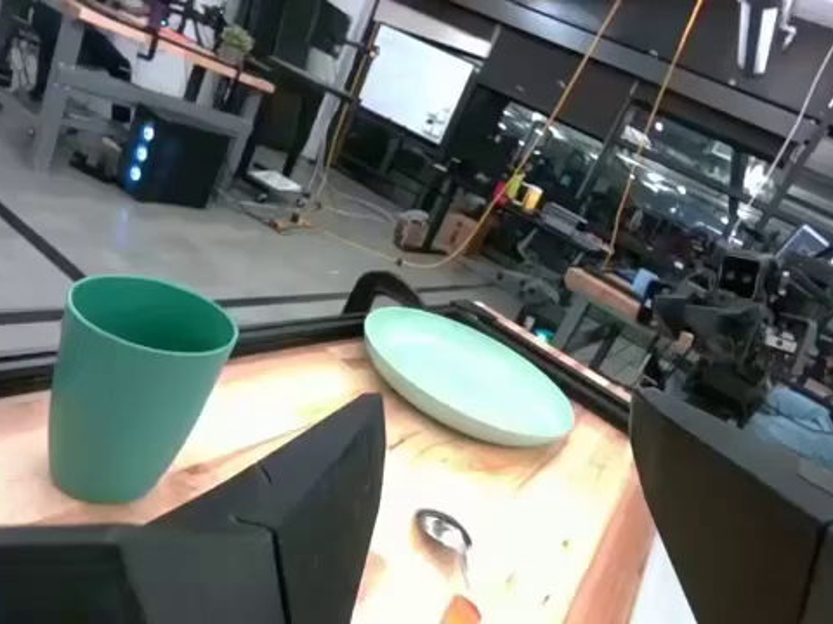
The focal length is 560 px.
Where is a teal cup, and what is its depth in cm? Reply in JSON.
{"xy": [115, 427], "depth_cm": 26.7}
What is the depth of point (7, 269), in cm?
200.5
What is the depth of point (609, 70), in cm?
457.0
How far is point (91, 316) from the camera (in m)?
0.281
